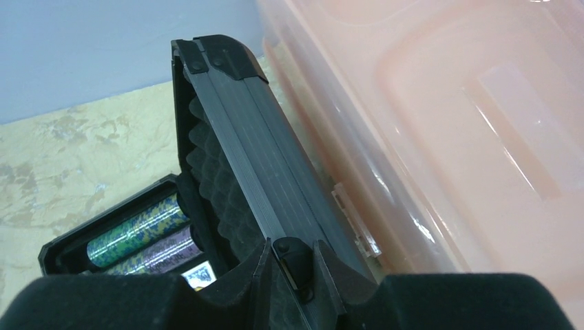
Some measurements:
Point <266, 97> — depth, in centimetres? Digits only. 16.9
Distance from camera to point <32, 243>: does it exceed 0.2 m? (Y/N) Y
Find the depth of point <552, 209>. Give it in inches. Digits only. 6.4
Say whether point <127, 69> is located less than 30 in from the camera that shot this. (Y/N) Y
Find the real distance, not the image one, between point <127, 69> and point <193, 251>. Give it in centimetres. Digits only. 27.1
